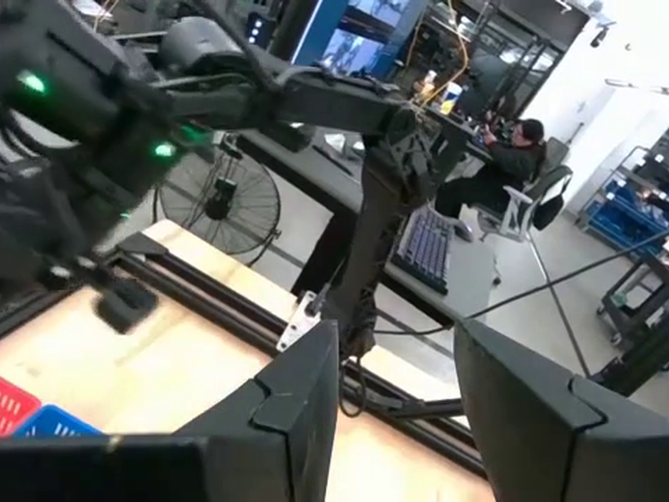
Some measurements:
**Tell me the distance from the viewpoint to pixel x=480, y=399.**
0.09m or so.

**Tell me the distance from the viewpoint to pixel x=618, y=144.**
5.14m or so.

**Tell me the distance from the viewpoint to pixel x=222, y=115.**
0.30m or so.

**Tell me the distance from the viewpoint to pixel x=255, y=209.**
2.09m or so.

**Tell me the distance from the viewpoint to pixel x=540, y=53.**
4.82m or so.

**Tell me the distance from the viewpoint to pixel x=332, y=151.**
1.21m or so.

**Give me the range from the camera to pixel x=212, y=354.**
The depth is 0.66m.

